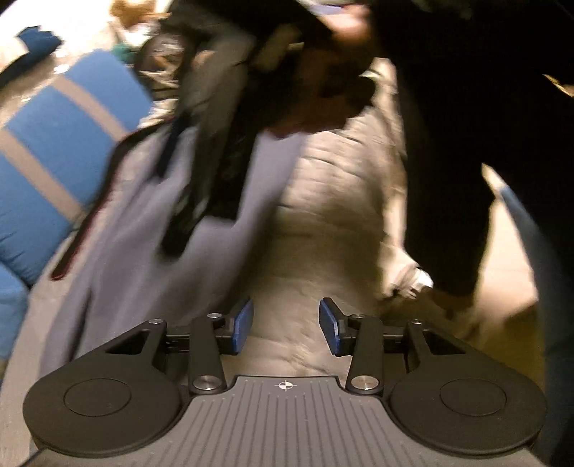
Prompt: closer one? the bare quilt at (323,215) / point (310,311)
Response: Point (310,311)

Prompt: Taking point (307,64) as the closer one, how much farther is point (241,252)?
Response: Approx. 107 mm

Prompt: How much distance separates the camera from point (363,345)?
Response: Approx. 78 mm

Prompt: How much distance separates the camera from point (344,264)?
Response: Approx. 250 mm

